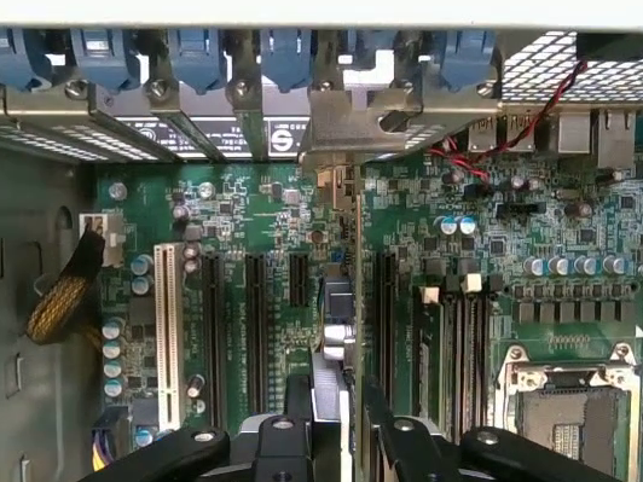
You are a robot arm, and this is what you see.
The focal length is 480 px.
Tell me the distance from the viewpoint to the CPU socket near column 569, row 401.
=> 24.3 cm
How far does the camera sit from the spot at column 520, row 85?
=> 17.1 cm
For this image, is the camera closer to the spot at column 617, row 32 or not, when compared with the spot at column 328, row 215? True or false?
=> true
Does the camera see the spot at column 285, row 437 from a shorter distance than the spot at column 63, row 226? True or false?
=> true
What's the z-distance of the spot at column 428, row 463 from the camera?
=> 8.9 cm
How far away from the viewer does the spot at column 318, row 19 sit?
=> 7.6 cm
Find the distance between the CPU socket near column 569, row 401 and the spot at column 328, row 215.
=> 15.4 cm
